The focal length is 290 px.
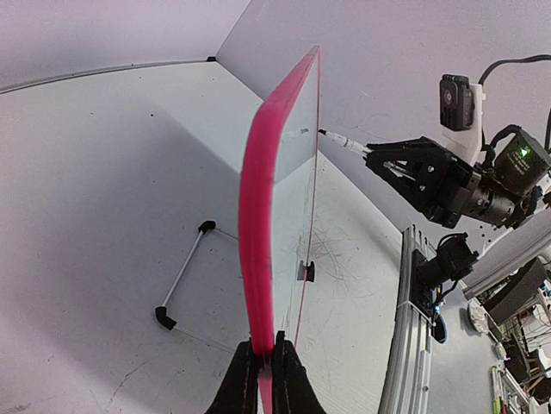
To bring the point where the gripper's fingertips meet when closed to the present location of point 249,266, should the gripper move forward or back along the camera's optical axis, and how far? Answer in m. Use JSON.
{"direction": "back", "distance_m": 0.028}

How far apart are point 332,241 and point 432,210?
0.272m

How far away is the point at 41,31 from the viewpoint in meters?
0.305

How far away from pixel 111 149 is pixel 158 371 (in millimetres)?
287

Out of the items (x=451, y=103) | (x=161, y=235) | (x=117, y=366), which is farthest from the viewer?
(x=161, y=235)

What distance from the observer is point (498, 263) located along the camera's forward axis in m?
0.700

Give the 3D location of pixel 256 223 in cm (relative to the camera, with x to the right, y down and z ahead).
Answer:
(-0.2, 0.5, 6.1)

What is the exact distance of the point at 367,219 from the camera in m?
0.666

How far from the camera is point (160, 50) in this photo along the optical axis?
0.589 metres

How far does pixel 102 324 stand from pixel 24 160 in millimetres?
217

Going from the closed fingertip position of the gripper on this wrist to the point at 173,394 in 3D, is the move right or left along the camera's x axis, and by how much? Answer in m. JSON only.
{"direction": "left", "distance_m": 0.088}

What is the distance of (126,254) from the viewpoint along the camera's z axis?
11.29 inches

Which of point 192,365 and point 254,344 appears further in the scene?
point 192,365

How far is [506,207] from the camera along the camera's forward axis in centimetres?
26.5

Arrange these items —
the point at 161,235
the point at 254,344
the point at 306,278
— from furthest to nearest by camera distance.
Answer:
the point at 306,278 > the point at 161,235 > the point at 254,344

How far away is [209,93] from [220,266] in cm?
42.1

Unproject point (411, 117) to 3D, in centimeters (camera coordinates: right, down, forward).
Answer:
(35.3, -20.5, 64.1)

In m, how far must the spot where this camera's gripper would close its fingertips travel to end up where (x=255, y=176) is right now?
0.066

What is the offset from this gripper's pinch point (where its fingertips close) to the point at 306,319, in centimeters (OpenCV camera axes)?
(5.2, 10.8, 28.1)

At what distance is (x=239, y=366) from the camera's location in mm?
73

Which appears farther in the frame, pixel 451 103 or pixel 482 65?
pixel 482 65

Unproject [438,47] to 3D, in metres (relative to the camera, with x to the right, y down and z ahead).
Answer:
(0.400, -0.360, 0.543)

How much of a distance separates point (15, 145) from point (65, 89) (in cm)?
15.3

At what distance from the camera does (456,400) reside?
1.393ft

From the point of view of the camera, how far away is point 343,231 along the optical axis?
0.568 meters

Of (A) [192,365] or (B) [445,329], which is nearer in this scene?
(A) [192,365]

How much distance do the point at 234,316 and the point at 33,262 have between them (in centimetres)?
22.6
